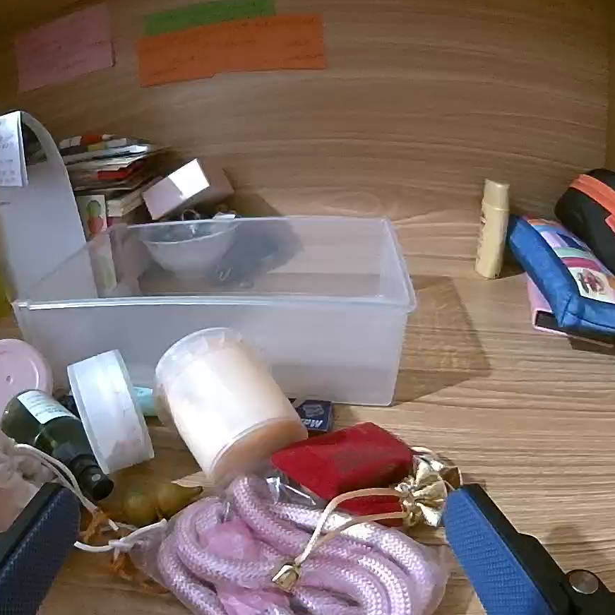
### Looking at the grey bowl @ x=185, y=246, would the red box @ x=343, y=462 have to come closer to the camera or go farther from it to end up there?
farther

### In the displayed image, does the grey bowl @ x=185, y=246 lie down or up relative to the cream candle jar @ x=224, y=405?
up

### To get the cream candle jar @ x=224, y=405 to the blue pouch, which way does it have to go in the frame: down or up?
up

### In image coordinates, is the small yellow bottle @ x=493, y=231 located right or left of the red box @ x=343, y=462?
right

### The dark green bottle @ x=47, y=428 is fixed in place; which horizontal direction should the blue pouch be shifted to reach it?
left

